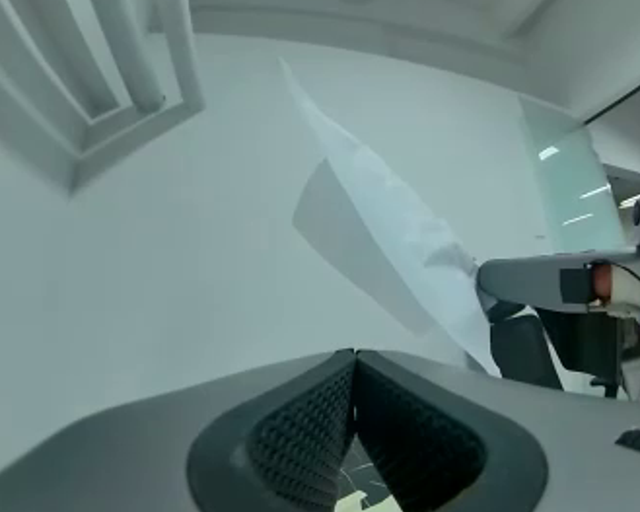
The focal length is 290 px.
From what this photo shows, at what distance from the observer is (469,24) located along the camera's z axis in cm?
181.8

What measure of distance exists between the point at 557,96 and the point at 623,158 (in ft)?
3.516

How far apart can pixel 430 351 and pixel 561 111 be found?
7.184ft

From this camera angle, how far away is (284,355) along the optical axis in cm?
110.4

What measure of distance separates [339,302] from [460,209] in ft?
2.541

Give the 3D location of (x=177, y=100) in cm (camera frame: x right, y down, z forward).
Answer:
(-67.2, -69.2, 118.7)

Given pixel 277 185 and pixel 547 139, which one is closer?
pixel 277 185

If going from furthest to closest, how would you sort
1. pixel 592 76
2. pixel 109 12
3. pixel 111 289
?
1. pixel 592 76
2. pixel 111 289
3. pixel 109 12

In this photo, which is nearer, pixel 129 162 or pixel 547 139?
pixel 129 162

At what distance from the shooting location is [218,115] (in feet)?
3.972

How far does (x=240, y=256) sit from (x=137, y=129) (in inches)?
29.12

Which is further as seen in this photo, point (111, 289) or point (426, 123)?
point (426, 123)

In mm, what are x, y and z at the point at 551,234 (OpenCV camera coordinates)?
(1396, -94, 1466)

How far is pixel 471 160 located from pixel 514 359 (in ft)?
3.425

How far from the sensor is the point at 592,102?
158.4 cm

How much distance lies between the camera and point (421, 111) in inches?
56.11

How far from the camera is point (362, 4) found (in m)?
1.643

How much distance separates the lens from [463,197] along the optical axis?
1.381 m

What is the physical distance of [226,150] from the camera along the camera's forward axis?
3.911 feet

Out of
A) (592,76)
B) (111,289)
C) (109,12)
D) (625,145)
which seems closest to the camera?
(109,12)

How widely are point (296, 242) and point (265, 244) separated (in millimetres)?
123

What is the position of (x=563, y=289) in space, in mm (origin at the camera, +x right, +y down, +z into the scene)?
(139, 24, 139)

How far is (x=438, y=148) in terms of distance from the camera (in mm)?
1403
